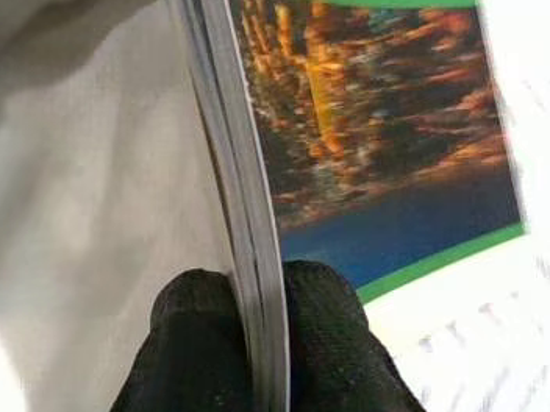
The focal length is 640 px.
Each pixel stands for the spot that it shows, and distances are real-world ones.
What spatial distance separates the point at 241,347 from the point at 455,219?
118mm

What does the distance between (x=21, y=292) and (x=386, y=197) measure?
90mm

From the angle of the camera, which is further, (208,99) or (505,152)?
(505,152)

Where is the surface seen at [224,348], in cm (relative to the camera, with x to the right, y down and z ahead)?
(-0.6, 1.6, 6.8)

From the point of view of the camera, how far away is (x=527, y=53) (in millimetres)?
210

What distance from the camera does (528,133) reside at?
20.3 centimetres

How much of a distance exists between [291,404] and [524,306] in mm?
141

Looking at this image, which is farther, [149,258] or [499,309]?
[499,309]

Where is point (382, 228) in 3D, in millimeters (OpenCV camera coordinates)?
(25, 6, 157)

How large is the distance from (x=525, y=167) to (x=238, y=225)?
150mm

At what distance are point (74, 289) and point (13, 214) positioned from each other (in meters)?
0.021

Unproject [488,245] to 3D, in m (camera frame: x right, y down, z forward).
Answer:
(0.059, 0.011, 0.182)

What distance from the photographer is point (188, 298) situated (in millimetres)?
75

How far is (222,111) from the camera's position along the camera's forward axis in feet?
0.234

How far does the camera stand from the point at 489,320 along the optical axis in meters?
0.179

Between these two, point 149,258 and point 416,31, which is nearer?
point 149,258

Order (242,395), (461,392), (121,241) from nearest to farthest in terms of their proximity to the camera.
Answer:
(242,395) < (121,241) < (461,392)

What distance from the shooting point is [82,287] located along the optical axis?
13.8 centimetres

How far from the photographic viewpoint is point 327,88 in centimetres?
15.2

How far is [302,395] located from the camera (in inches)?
2.56

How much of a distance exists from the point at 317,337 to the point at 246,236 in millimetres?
14

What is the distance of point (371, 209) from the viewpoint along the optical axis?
155 millimetres

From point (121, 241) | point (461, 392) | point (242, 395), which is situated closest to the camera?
point (242, 395)
